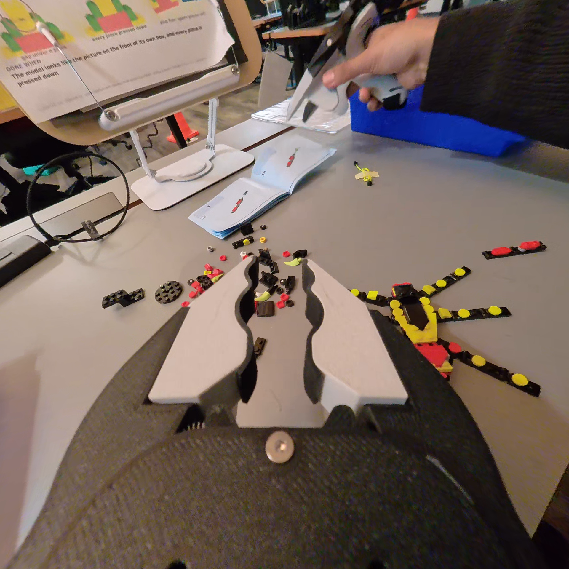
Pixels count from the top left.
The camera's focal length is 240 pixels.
Distance, the white document stand seen at column 191, row 175 to the blue bin seen at column 431, row 123?
Answer:
424 millimetres.
What distance separates the instruction booklet seen at column 265, row 188 from the camera?
Answer:
377 millimetres.
Estimate the distance from the camera to the white document stand seen at column 191, row 175.
Answer:
462 millimetres.
Depth of the blue bin seen at column 431, row 123 from the viewer?
Answer:
377 millimetres.
How far is the instruction booklet seen at column 265, row 188 to the point at column 51, row 201?
Answer:
1978 millimetres.
The point at column 528, row 427 and the point at column 291, row 319: distance?
Answer:
181 millimetres.
How far from the camera would you say the point at column 528, row 427 is?
Answer:
155 millimetres.
